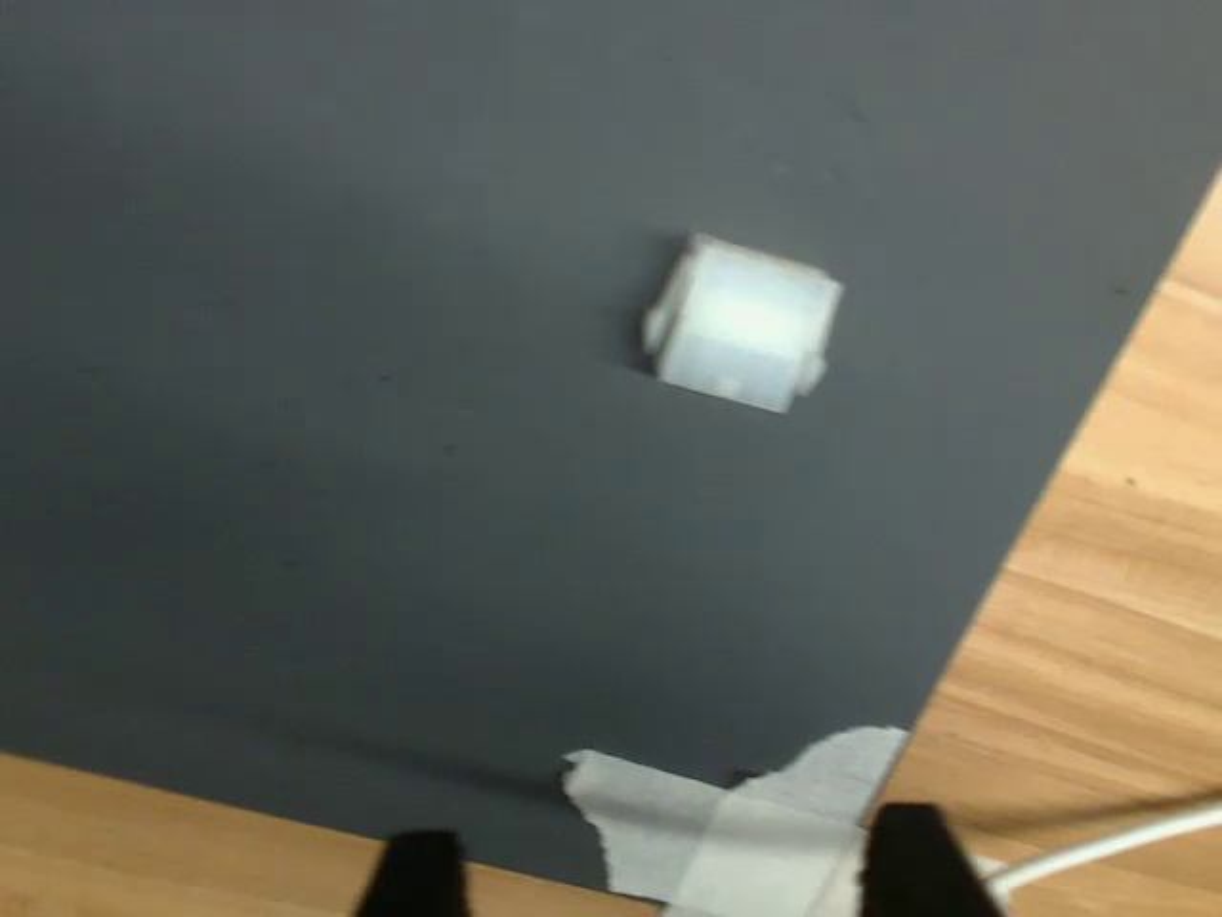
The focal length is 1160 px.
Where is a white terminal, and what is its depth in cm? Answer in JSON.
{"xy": [739, 319], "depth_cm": 19.4}
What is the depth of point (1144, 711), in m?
0.247
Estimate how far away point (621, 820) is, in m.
0.240
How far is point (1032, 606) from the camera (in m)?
0.235
